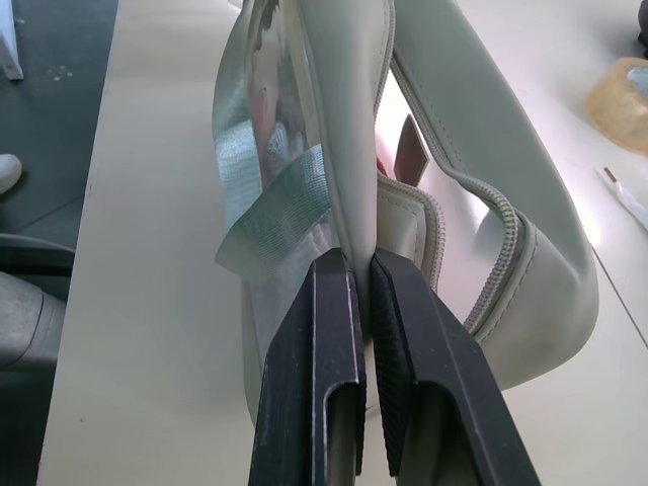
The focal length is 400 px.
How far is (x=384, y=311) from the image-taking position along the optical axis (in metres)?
0.073

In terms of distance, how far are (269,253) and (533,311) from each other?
86 millimetres

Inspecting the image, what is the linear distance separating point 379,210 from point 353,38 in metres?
0.045

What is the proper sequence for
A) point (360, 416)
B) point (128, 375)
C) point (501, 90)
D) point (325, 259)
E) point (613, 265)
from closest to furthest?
point (360, 416)
point (325, 259)
point (501, 90)
point (128, 375)
point (613, 265)

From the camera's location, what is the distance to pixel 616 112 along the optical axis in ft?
1.318

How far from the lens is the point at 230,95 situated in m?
0.209

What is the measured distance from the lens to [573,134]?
0.409 meters

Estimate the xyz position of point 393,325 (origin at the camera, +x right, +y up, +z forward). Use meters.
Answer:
(0.013, -0.014, 0.068)

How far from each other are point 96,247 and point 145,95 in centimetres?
14.5

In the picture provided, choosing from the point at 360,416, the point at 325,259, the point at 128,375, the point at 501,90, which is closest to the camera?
the point at 360,416

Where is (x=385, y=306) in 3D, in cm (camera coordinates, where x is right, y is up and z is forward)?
(1.2, -1.2, 7.3)

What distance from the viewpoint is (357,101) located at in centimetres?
9.7

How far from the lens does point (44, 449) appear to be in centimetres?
19.3

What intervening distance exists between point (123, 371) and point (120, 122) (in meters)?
0.193

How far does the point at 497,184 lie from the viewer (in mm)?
110

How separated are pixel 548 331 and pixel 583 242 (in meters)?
0.025

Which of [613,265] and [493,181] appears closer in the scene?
[493,181]

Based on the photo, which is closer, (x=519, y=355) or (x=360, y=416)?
(x=360, y=416)

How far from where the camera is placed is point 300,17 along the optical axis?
0.110 m

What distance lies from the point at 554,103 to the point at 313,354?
1.581 feet

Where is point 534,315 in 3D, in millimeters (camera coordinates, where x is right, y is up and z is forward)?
(50, -17, 93)

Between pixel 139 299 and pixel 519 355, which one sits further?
pixel 139 299

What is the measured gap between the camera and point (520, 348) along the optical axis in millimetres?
96
